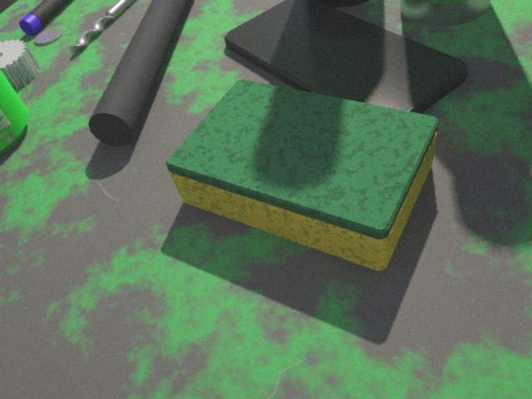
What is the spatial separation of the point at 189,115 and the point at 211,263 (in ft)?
0.364

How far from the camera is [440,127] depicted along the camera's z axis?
0.236 metres

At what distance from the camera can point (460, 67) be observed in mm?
252

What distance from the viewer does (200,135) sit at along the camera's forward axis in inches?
8.61

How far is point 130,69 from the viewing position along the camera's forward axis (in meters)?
0.276

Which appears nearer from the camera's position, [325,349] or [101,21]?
[325,349]

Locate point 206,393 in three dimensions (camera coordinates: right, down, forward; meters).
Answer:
(-0.022, 0.070, 0.168)

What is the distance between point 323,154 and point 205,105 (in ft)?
0.366

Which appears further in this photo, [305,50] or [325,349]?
[305,50]

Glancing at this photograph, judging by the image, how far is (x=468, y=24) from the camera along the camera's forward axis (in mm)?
292

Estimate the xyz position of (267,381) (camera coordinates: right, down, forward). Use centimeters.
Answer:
(0.0, 6.6, 16.7)

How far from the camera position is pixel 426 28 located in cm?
29.7

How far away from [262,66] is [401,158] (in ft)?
0.452

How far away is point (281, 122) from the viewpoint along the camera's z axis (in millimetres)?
215

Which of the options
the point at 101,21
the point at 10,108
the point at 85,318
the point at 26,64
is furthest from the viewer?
the point at 101,21

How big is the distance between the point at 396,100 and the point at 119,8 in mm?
256

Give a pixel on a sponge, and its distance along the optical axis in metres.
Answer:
(308, 168), 0.193 metres

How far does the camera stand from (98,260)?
217mm
